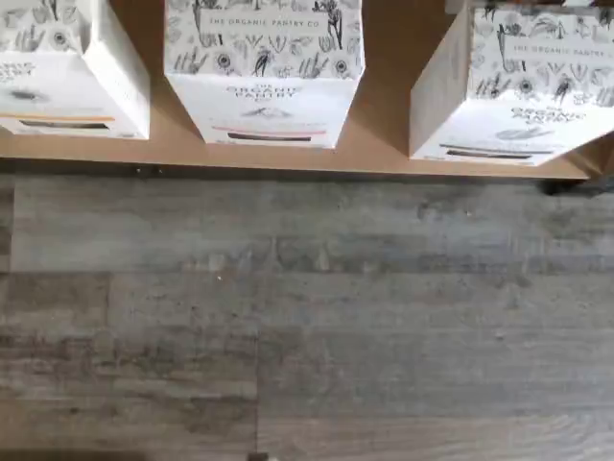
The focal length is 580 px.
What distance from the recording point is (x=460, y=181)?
0.61 m

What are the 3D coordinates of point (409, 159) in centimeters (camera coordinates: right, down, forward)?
(8.8, -7.6, 54.0)

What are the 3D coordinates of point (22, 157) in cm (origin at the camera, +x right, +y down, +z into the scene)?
(-26.2, -7.5, 52.1)

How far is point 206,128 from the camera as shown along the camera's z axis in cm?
47.6

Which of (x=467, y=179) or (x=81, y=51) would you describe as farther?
(x=467, y=179)

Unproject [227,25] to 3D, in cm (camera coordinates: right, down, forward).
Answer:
(-5.3, -13.0, 35.1)

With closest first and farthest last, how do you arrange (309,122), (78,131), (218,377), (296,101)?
(296,101)
(309,122)
(78,131)
(218,377)

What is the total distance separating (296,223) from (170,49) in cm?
27.5

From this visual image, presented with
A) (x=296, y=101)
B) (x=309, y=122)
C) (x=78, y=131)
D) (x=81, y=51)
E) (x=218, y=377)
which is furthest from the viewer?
(x=218, y=377)

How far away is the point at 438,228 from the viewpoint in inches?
23.88

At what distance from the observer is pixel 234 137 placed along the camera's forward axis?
49.9 cm

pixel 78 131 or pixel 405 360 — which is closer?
pixel 78 131

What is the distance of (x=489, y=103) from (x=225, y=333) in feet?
1.13

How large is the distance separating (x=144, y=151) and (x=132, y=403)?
24.6cm

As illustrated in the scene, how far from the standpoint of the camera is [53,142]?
1.706 feet

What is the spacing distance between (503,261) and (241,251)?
0.27m

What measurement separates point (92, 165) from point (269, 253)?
196 mm

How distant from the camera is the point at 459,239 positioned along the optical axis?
606mm

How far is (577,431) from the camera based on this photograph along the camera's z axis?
0.59m

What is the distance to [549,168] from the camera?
0.54 m

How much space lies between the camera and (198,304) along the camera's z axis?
584mm

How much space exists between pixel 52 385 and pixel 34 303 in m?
0.08

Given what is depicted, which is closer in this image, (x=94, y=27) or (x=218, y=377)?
(x=94, y=27)
